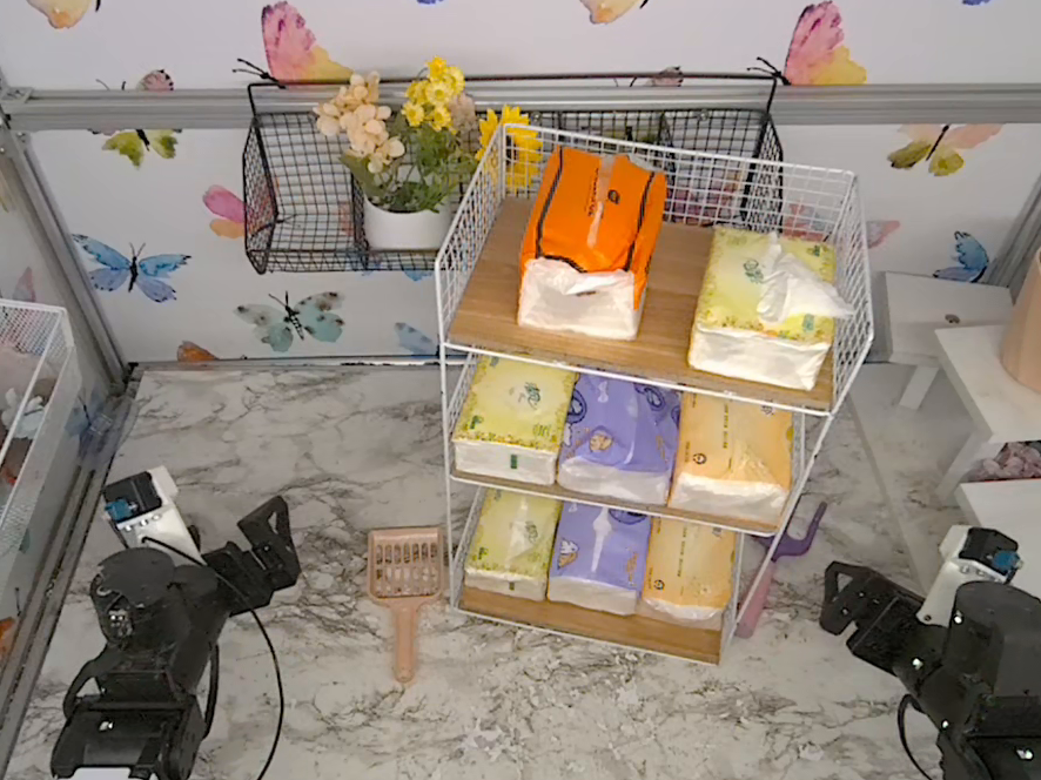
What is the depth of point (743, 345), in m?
0.622
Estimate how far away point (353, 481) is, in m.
1.113
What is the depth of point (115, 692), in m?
0.609
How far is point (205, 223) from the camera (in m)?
1.085
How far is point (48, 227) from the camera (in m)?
1.057
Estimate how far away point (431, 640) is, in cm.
97.3
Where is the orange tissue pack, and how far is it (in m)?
(591, 240), 0.648 m
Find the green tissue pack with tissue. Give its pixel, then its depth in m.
(767, 304), 0.630 m
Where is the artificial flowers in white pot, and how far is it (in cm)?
(410, 176), 94.2 cm
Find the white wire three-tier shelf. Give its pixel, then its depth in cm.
(650, 355), 67.6 cm
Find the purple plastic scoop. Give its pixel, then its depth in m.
(783, 544), 1.054 m
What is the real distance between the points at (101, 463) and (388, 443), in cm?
37.8
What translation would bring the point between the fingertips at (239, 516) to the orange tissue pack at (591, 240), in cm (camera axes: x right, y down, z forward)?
30.3, -21.3, -15.8
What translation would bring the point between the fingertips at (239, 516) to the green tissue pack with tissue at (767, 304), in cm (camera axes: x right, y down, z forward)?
42.7, -16.3, -17.5
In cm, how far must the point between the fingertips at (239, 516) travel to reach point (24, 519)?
17.3
